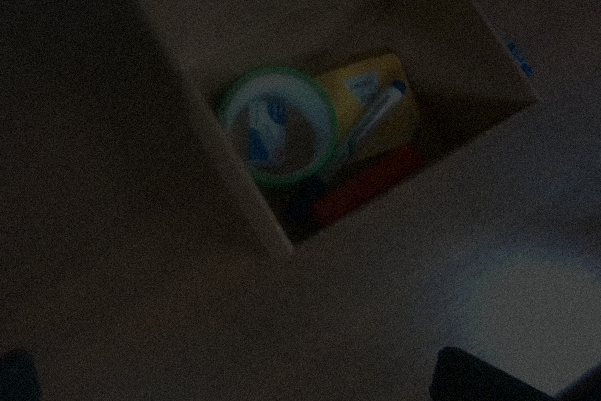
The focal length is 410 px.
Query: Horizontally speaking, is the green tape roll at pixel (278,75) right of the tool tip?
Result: yes
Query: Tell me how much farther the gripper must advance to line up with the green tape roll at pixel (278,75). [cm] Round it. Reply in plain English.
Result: Ignoring sideways offset, the green tape roll at pixel (278,75) is ahead of the fingertips along the tool axis by 25 cm.
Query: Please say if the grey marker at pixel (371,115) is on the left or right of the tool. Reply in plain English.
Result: Relative to the gripper, the grey marker at pixel (371,115) is on the right.
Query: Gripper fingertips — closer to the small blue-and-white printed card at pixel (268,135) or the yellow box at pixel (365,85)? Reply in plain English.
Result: Of the small blue-and-white printed card at pixel (268,135) and the yellow box at pixel (365,85), the one with less distance to the fingertips is the small blue-and-white printed card.
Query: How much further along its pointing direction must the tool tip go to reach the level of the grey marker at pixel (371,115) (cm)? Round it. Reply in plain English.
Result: Along the tool axis, the grey marker at pixel (371,115) sits beyond the tool tip by 26 cm.
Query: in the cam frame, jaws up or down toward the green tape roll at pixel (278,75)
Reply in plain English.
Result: As shown by the wrist cam, the gripper reaches the green tape roll at pixel (278,75) in aim by moving up.
